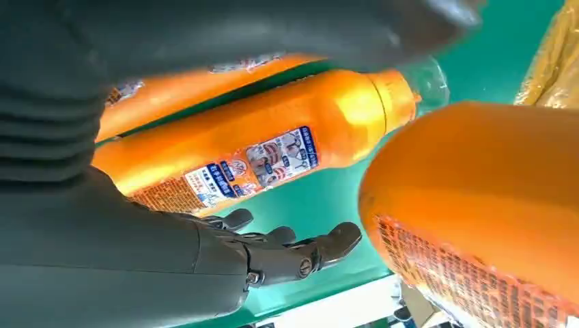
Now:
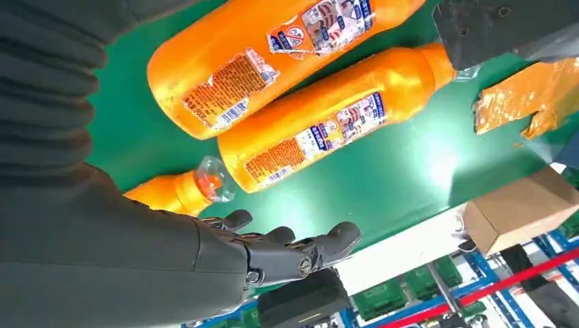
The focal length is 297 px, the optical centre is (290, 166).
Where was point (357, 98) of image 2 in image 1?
[278, 131]
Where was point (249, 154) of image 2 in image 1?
hidden
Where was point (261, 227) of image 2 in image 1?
hidden
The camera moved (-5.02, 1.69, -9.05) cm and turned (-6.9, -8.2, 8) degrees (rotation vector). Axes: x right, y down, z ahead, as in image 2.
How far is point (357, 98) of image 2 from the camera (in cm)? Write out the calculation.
Match in image 1: (278, 131)
Lens distortion: small
Without the rotation = (278, 131) rotated by (6.9, 8.2, -8) degrees = (313, 93)
Parallax in x = 313 − 357 = -44 px
Pixels from centre = 313 − 290 = 23 px
Depth = (focal length × move right − pixels from centre × move ahead) / parallax = (297 × (-5.02) − 23 × (-9.05)) / (-44) = (-1490.94 − (-208.15)) / (-44) = -1282.79 / (-44) = 29.2 cm
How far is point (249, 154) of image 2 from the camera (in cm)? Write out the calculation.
Match in image 1: hidden, so can't triangulate
Depth ≈ 30.5 cm
